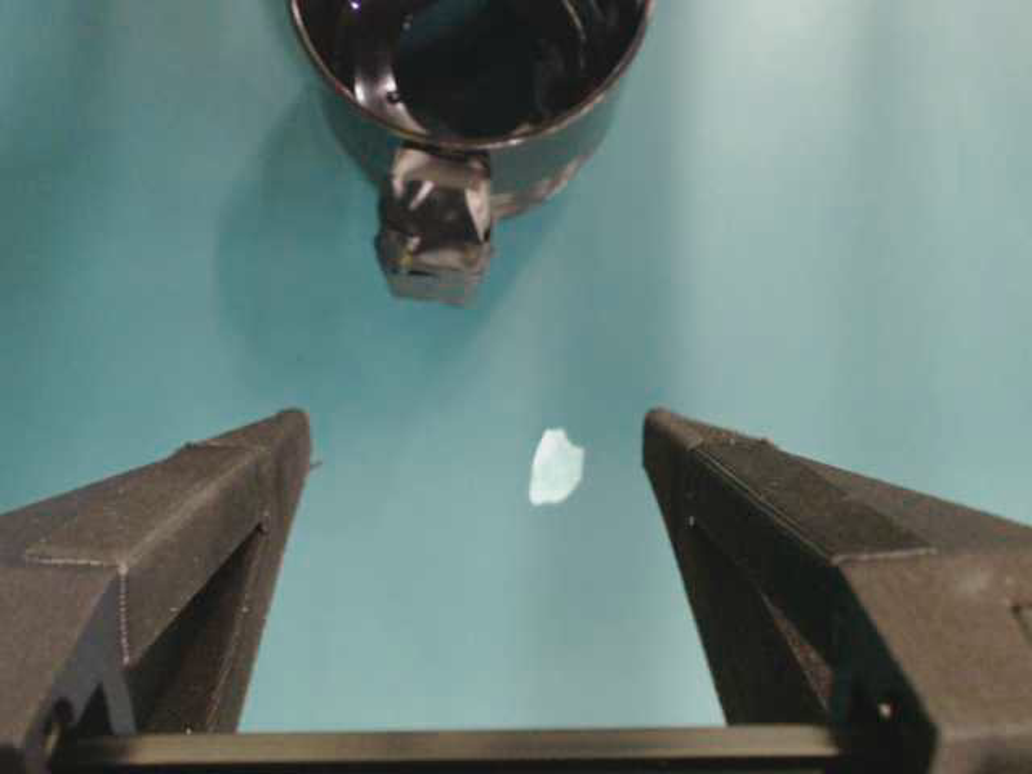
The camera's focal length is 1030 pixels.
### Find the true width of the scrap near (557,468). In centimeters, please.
Roughly 1.3 centimeters.

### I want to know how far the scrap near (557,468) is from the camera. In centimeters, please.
Roughly 25.3 centimeters.

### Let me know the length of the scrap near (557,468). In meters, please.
Roughly 0.019 meters.

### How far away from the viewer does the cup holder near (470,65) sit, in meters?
Roughly 0.255 meters.

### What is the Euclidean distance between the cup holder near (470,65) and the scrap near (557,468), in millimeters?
Roughly 102 millimeters.

